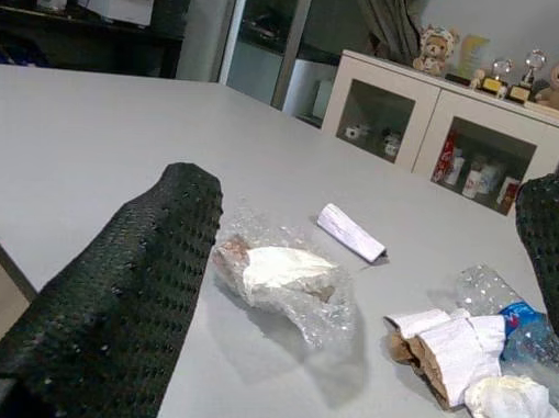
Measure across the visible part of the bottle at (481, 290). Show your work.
Actual span ≈ 7.6 cm
Edges: (461, 273), (519, 324)
Span in pixels = sqrt((519 - 461)^2 + (324 - 273)^2) = 77 px
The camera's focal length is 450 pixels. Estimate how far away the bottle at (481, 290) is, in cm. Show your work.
Distance = focal length * actual span / span in pixels = 450 * 7.6 / 77 = 44.4 cm
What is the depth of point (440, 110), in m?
1.271
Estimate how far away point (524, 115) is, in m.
1.153
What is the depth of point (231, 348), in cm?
31.9
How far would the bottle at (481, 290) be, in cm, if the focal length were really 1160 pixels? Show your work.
Distance = focal length * actual span / span in pixels = 1160 * 7.6 / 77 = 114.5 cm
